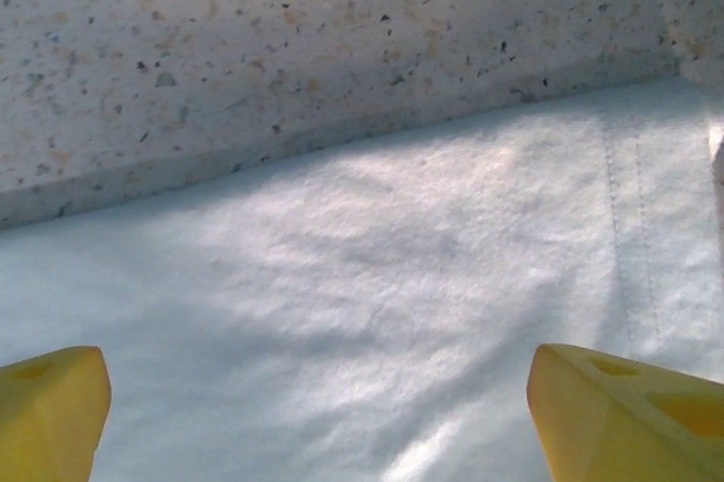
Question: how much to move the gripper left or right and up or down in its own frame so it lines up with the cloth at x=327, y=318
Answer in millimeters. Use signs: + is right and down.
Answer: (3, 21)

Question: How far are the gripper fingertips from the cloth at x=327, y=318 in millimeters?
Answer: 44

